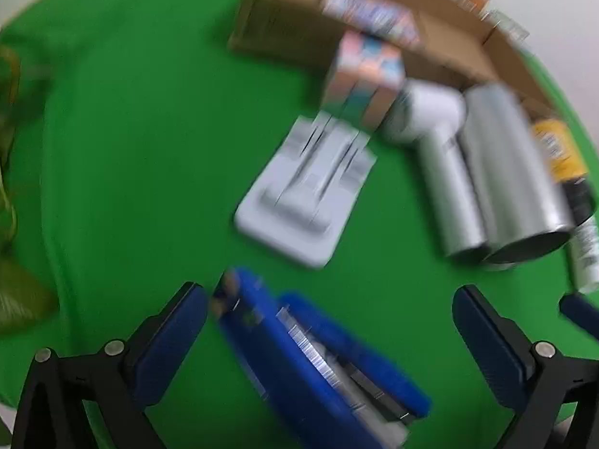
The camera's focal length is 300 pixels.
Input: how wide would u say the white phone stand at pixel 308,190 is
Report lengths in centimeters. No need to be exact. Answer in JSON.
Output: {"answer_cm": 7}
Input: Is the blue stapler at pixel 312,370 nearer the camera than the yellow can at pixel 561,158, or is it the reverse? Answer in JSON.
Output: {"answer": "blue stapler"}
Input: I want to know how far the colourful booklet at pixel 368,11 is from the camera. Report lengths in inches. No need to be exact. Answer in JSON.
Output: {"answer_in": 13}
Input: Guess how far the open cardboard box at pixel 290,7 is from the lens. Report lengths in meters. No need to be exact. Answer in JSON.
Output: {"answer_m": 0.23}
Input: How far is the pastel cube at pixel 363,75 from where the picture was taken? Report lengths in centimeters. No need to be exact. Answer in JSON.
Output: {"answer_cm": 23}
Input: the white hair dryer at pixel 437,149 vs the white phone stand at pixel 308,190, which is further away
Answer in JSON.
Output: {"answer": "white hair dryer"}
